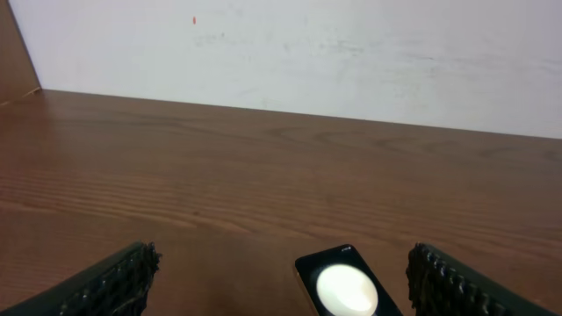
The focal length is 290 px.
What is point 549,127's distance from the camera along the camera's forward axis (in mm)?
608

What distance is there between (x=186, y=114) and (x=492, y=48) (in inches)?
23.60

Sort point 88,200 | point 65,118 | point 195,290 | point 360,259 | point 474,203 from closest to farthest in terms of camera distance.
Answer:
point 195,290 < point 360,259 < point 88,200 < point 474,203 < point 65,118

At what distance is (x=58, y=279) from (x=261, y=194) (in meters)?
0.221

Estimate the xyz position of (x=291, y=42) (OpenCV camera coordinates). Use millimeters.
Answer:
(15, -221, 542)

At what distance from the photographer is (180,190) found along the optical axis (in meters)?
0.370

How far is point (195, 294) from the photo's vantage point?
0.825ft

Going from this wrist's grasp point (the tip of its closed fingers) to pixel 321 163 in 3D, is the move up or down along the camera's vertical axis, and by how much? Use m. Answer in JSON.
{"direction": "up", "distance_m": 0.025}

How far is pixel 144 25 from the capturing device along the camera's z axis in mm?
544

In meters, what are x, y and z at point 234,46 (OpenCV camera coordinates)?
(-0.094, -0.217, 0.553)

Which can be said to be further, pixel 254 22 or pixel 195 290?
pixel 254 22

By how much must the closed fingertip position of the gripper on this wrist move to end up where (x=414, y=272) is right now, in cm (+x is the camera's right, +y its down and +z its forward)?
(4.4, 0.3, -0.3)

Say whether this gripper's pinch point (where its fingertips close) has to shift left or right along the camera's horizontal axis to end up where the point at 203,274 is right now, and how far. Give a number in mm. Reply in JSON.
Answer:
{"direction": "left", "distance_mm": 75}

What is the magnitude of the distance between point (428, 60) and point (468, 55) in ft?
0.247

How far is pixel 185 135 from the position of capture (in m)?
0.495

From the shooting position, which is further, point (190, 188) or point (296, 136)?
point (296, 136)

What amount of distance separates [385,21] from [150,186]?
0.481m

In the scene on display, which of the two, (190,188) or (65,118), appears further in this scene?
(65,118)

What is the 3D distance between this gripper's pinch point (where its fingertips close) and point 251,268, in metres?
0.200

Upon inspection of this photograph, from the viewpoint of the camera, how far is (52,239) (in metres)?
0.289

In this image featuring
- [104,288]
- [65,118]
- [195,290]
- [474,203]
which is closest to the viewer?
[104,288]

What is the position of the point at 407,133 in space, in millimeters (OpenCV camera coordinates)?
(249, -49, 572)

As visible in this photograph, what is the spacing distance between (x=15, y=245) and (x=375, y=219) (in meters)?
0.385

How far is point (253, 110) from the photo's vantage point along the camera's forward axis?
24.14 inches

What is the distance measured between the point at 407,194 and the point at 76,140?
51.8 centimetres

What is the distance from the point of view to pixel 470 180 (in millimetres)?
443

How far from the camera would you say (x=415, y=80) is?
56.7 centimetres
